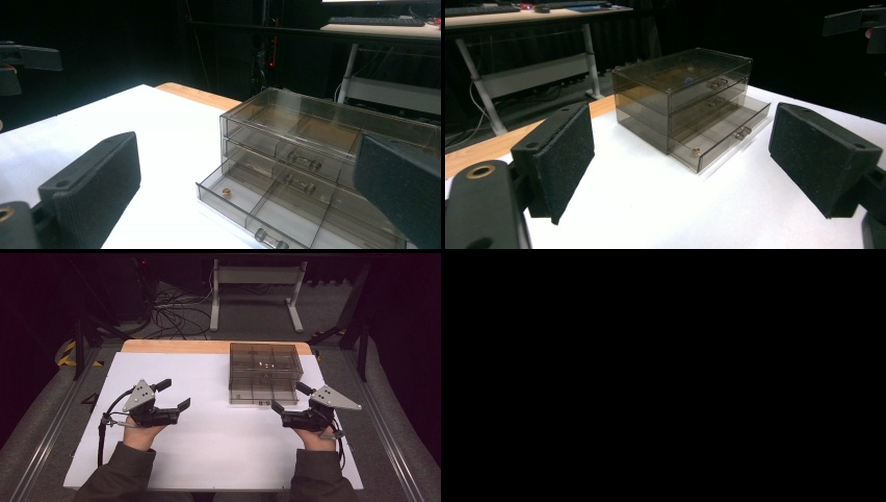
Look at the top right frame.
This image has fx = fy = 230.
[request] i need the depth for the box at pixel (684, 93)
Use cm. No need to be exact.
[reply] 32 cm
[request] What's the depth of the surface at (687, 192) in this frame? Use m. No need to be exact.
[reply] 0.29 m
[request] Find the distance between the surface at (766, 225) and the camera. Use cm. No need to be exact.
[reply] 25 cm
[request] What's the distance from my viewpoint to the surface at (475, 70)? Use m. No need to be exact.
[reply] 1.32 m
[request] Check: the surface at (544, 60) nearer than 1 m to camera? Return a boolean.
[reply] False
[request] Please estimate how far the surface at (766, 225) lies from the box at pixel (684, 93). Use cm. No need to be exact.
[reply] 19 cm
